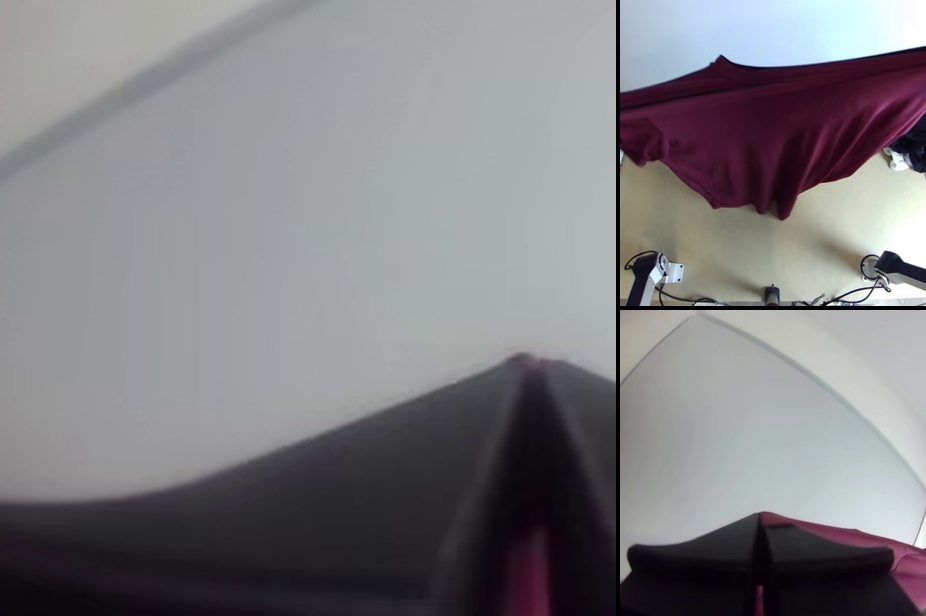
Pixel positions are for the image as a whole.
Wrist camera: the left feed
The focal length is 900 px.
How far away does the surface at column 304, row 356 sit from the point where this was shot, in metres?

0.830 metres

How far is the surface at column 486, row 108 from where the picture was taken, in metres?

0.764 metres

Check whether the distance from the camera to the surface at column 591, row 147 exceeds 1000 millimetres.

nope

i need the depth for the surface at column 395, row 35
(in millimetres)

822 millimetres

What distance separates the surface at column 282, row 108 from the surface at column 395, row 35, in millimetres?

135 millimetres

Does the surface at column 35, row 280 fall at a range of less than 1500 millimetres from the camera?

yep

